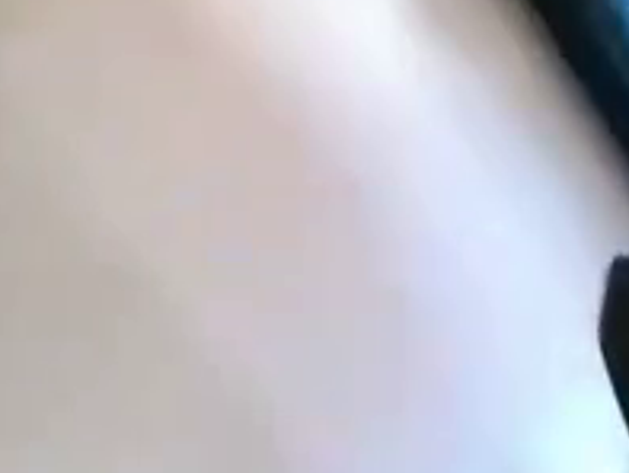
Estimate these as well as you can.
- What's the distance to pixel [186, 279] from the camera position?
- Around 18.5 cm
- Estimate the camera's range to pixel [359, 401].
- Around 21.3 cm
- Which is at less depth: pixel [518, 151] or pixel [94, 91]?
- Pixel [94, 91]
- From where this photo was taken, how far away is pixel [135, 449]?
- Around 17.0 cm
